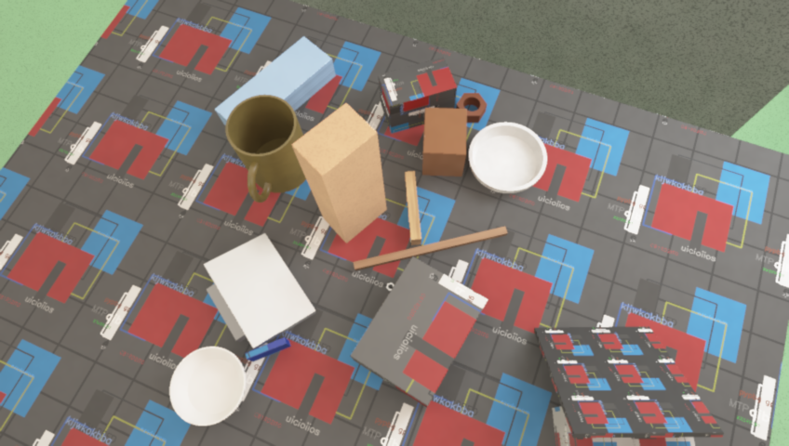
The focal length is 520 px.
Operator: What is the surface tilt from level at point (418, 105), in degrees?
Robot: 90°
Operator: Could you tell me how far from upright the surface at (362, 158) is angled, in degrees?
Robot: 0°
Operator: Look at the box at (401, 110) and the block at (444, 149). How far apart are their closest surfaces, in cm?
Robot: 1.3 cm
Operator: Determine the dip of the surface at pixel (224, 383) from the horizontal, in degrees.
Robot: 0°
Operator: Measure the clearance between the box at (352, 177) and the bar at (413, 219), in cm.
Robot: 3.0 cm
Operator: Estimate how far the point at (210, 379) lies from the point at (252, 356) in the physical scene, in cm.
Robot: 6.5 cm
